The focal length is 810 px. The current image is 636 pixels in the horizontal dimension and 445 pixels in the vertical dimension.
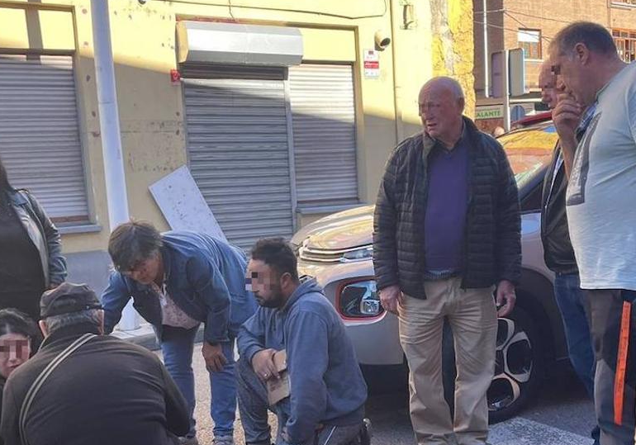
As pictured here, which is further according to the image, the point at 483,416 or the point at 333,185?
the point at 333,185

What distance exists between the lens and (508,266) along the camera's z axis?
4.06 metres

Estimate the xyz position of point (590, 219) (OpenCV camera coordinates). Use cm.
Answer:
(99, -1, 298)

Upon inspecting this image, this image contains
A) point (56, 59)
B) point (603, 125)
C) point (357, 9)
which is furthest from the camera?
point (357, 9)

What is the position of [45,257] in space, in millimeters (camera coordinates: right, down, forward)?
(-1459, 185, 4274)

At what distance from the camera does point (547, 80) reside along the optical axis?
3.46 metres

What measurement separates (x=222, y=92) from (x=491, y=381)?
291 inches

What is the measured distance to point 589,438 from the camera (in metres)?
4.41

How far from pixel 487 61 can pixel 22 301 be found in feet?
92.7

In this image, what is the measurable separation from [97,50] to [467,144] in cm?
491

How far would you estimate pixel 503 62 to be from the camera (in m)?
13.8

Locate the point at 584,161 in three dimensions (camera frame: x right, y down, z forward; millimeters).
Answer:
(971, -221, 3018)

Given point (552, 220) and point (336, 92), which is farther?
point (336, 92)

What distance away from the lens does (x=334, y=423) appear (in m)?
3.83

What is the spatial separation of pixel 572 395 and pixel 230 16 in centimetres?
726

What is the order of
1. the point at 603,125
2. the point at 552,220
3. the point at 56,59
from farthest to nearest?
the point at 56,59, the point at 552,220, the point at 603,125

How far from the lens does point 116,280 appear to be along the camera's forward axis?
4.28 meters

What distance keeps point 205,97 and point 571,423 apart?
717 cm

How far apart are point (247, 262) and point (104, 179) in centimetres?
556

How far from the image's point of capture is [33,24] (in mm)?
9235

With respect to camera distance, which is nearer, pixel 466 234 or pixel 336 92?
pixel 466 234

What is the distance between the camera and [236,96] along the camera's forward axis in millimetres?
10893

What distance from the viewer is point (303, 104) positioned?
11585 millimetres
